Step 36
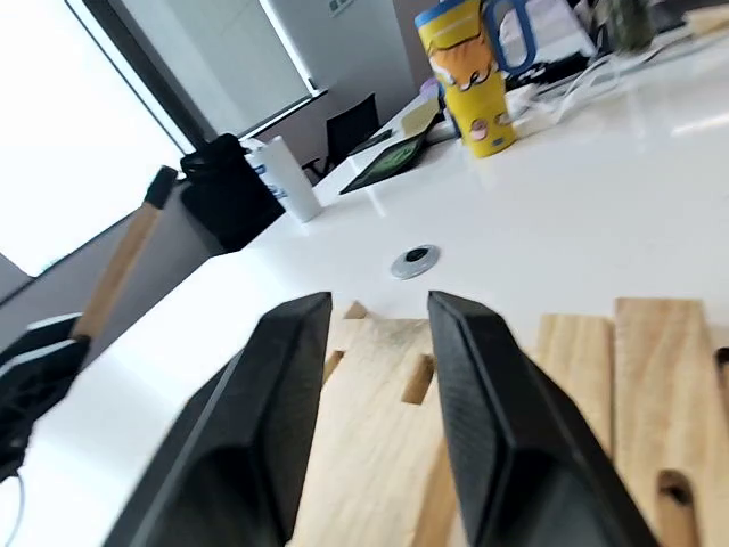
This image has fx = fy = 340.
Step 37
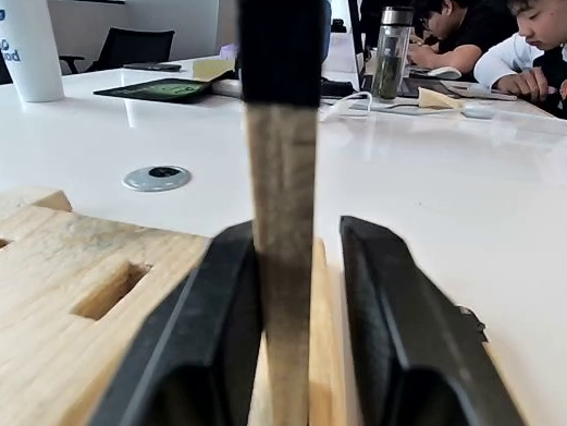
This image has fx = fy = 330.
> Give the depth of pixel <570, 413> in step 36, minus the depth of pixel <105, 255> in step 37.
-11.4 cm.
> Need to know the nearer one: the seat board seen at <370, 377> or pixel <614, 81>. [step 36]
The seat board seen at <370, 377>.
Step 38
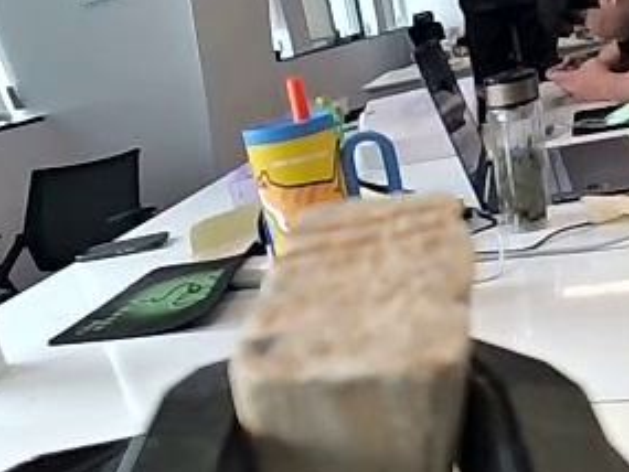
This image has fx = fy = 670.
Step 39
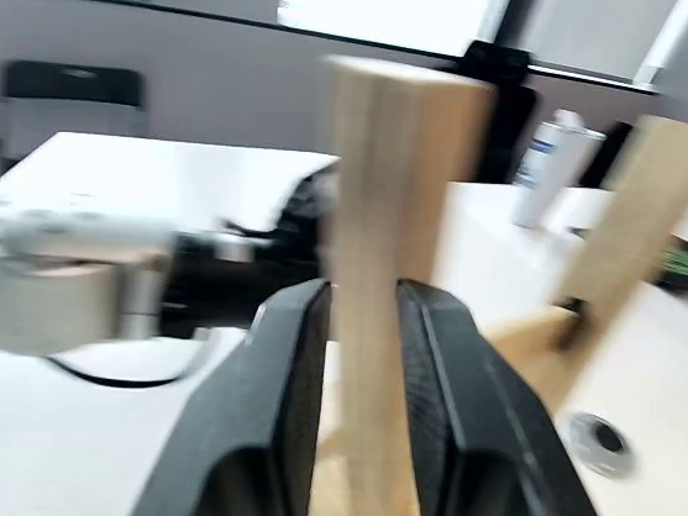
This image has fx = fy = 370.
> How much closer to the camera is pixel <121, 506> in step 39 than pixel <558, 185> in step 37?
14.1 cm.
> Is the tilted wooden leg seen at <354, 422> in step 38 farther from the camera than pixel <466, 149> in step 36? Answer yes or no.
No.
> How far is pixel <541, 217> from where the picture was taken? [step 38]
Approx. 72.1 cm.
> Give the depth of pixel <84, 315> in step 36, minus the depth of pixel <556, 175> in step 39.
-39.8 cm.
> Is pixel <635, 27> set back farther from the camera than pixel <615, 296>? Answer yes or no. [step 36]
Yes.
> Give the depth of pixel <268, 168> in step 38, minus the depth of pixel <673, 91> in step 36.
21.4 cm.
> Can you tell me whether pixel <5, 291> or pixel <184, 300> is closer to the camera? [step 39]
Pixel <5, 291>.
